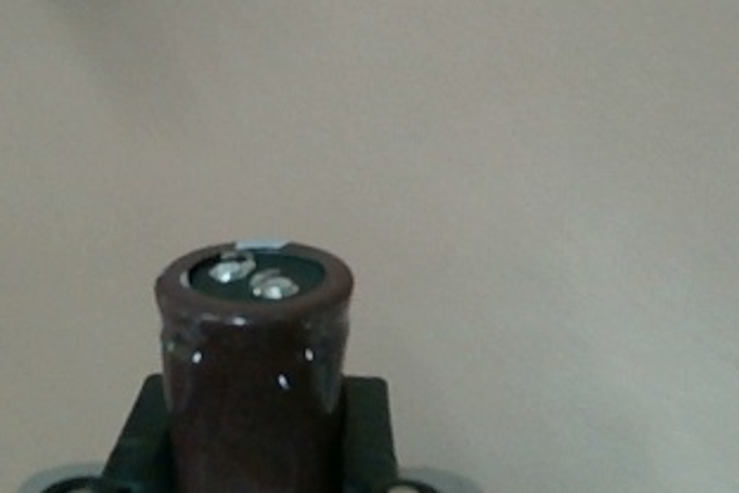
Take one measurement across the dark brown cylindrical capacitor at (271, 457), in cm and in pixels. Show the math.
Physical size ≈ 2.5 cm
Endpoints: (174, 457), (342, 457)
Apparent size = 342 - 174 = 168 px
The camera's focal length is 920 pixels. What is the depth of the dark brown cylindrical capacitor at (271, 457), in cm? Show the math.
Distance from the camera = focal length × physical size / apparent size = 920 × 2.5 / 168 = 13.7 cm
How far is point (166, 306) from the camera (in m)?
0.133
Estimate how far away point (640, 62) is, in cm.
31.2
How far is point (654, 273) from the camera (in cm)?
32.0
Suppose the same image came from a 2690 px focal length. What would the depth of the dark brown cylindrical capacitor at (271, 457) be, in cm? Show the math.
Distance from the camera = focal length × physical size / apparent size = 2690 × 2.5 / 168 = 40.0 cm
